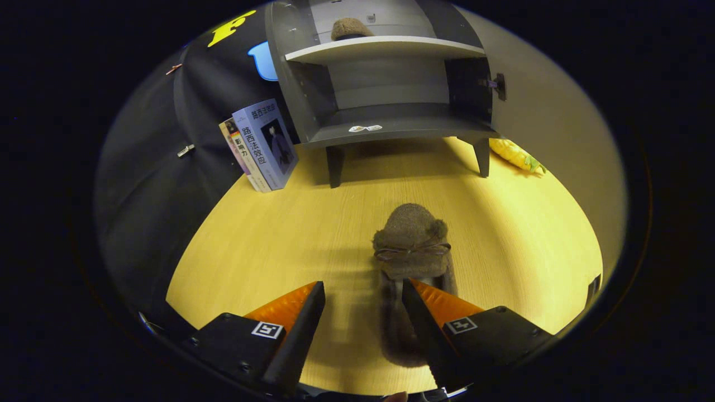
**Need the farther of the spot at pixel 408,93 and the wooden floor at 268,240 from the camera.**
spot at pixel 408,93

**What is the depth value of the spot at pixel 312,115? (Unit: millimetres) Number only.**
284

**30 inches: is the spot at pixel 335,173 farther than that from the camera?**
no

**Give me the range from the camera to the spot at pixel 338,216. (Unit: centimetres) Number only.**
30.8

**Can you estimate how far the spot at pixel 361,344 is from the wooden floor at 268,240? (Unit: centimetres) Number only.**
24.3

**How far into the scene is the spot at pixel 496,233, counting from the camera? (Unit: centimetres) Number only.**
22.1

